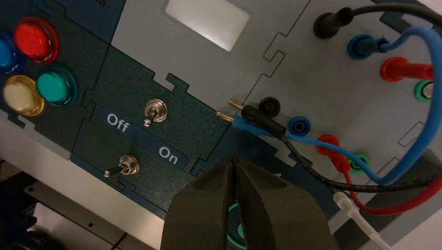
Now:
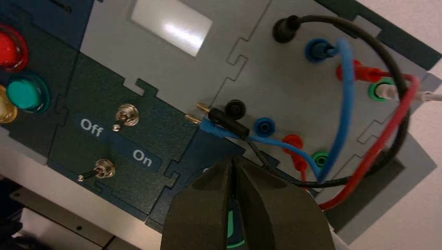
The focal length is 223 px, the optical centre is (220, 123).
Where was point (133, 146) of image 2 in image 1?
[160, 142]
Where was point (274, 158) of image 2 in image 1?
[306, 159]
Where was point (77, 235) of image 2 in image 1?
[88, 232]
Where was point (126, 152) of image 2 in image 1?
[152, 149]
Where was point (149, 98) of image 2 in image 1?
[179, 93]
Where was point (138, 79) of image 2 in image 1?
[169, 74]
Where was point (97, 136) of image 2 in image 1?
[122, 131]
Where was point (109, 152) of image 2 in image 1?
[134, 148]
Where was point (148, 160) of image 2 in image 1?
[174, 158]
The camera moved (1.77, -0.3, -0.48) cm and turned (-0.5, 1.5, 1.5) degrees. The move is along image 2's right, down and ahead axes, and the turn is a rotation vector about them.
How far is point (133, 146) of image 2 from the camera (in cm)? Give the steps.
In image 1: (160, 142)
Lens distortion: small
Without the rotation = (160, 142) rotated by (0.5, -1.5, -1.5) degrees = (154, 142)
Disparity in x = 154 - 133 = 21 px
Pixels from centre = 154 - 220 = -66 px
Depth = (focal length * move right - pixels from centre * move ahead) / disparity = (223 * 1.77 - (-66) * (-0.48)) / 21 = (394.71 - 31.68) / 21 = 363.03 / 21 = 17.3 cm
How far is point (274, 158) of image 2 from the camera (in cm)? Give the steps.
In image 1: (306, 159)
Lens distortion: small
Without the rotation = (306, 159) rotated by (0.5, -1.5, -1.5) degrees = (300, 155)
Disparity in x = 300 - 274 = 26 px
Pixels from centre = 300 - 220 = 80 px
Depth = (focal length * move right - pixels from centre * move ahead) / disparity = (223 * 1.77 - 80 * (-0.48)) / 26 = (394.71 - (-38.4)) / 26 = 433.11 / 26 = 16.7 cm
